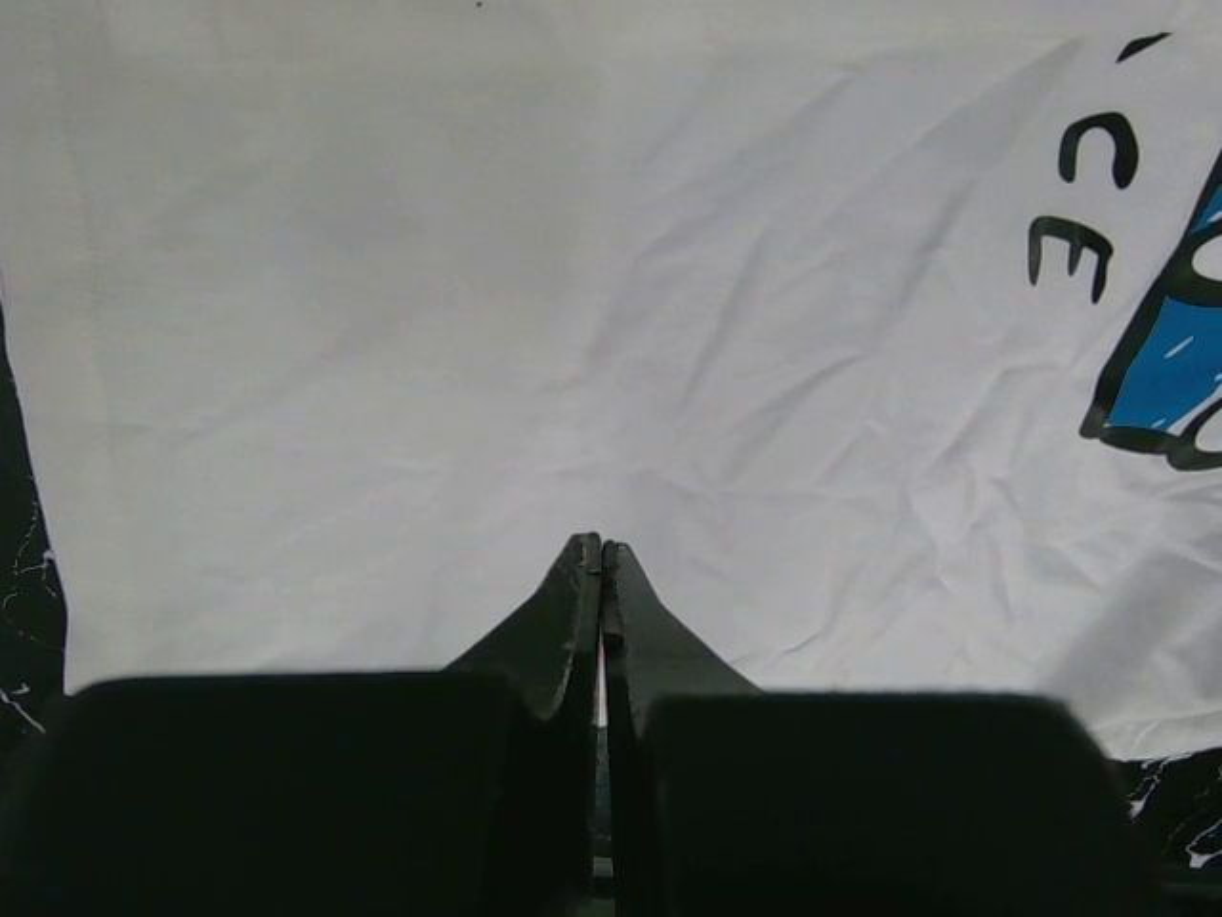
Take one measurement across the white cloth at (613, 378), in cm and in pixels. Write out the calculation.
Actual size ≈ 31.4 cm
Edge pixels: (18, 378), (1096, 378)
Size in the image = 1096 − 18 = 1078 px
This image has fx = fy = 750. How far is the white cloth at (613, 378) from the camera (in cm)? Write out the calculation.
Distance from the camera = focal length × actual size / size in the image = 750 × 31.4 / 1078 = 21.8 cm
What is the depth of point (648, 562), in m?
0.249
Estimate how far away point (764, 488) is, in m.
0.238
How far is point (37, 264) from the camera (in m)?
0.189
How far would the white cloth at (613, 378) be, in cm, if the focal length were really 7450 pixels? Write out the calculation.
Distance from the camera = focal length × actual size / size in the image = 7450 × 31.4 / 1078 = 217.0 cm
